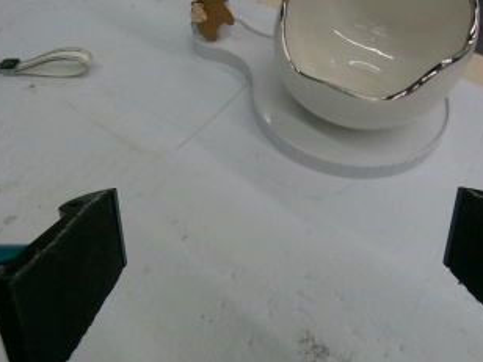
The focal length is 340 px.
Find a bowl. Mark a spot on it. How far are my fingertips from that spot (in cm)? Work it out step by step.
Where the fingertips would meet: pixel (274, 207), depth ≈ 11.2 cm
Bowl: pixel (374, 55), depth ≈ 28.4 cm
Forward = object depth − fingertip depth = 28.4 − 11.2 = 17.2 cm
Right of the fingertips ≈ 9.7 cm
Down from the fingertips ≈ -11.7 cm
Distance = √(forward² + right² + down²) = √(17.2² + 9.7² + (-11.7)²) = 23.0 cm
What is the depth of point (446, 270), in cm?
22.3
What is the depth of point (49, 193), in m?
0.25
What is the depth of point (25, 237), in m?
0.23
